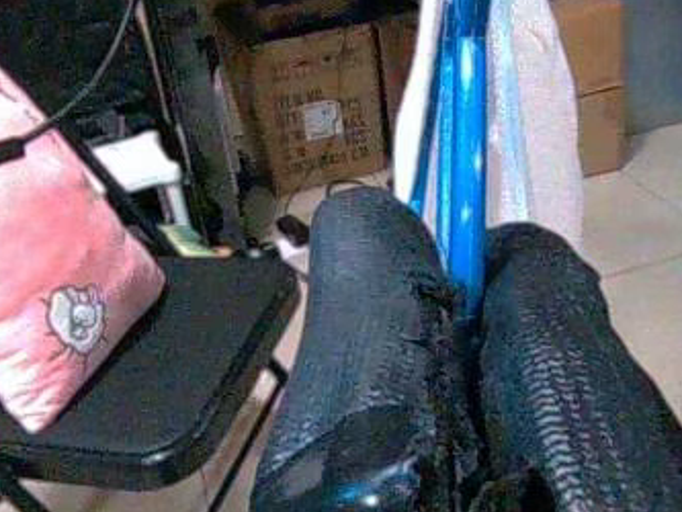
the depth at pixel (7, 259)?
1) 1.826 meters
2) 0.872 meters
2) 0.872 meters

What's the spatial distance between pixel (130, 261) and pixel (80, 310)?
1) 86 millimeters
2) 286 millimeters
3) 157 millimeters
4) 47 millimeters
1) 86 millimeters

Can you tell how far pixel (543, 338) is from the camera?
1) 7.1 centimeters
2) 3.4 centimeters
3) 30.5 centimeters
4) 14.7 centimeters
1) 7.1 centimeters

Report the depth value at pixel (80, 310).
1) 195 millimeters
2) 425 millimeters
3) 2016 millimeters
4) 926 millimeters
4) 926 millimeters

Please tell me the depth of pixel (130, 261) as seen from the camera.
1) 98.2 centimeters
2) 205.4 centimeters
1) 98.2 centimeters

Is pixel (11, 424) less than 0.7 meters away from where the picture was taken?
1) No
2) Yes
1) No

